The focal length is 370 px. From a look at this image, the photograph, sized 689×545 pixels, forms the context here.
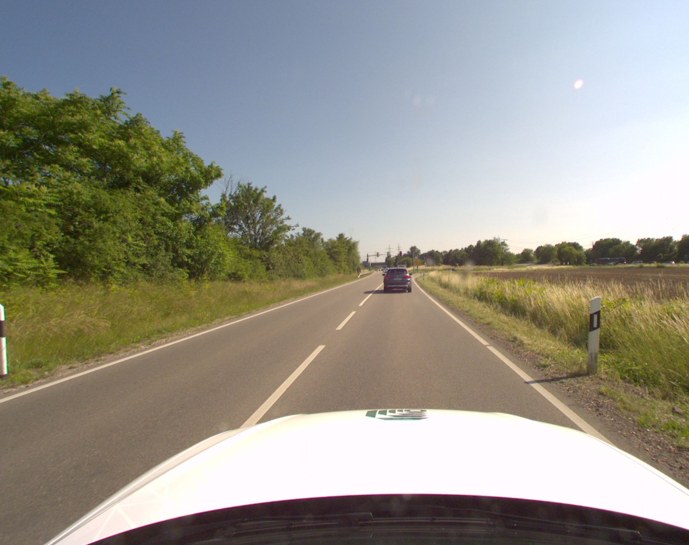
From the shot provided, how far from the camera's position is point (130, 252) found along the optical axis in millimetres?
13862

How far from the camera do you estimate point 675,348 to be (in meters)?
5.00

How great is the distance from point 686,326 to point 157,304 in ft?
47.7

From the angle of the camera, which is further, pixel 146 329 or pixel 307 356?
pixel 146 329

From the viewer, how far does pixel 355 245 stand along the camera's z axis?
73978 mm

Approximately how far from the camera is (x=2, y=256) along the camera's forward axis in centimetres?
1069

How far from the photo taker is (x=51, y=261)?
12093 millimetres

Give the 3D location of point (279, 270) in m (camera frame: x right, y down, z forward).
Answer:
(-4.60, -0.19, 28.35)

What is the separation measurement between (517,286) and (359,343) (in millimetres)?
8003

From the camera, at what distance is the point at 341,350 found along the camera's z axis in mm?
7106

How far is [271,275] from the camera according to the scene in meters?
27.2

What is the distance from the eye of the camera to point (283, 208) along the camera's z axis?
30922 millimetres

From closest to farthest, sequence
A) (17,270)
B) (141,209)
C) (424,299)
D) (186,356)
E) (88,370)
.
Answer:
(88,370) → (186,356) → (17,270) → (141,209) → (424,299)

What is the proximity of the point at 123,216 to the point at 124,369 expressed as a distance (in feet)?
30.9

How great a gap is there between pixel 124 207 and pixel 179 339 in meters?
7.77

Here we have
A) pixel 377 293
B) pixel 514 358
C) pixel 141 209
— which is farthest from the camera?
pixel 377 293

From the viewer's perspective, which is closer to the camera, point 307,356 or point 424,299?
point 307,356

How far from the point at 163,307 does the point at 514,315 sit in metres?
11.8

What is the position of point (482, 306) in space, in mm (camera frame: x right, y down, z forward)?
(5445, 1325, 14009)

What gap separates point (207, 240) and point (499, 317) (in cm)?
1482

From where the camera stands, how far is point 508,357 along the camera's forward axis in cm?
588

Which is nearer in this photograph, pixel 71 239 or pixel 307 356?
pixel 307 356

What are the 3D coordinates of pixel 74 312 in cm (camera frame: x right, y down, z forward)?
(-617, 90, 953)
